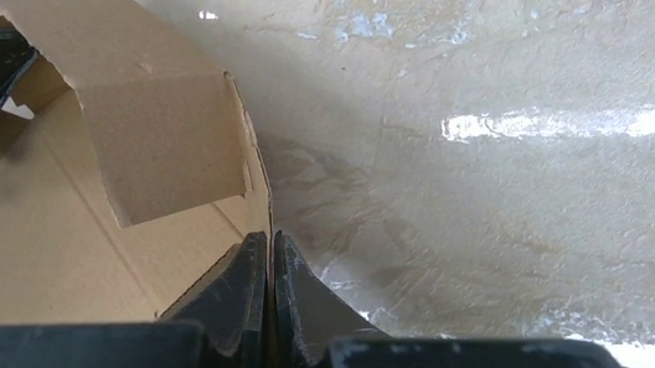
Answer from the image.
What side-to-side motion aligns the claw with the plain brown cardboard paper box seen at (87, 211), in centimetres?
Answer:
From here, 9.9 centimetres to the left.
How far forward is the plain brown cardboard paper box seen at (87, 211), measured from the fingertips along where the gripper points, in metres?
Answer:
Looks like 0.074 metres.
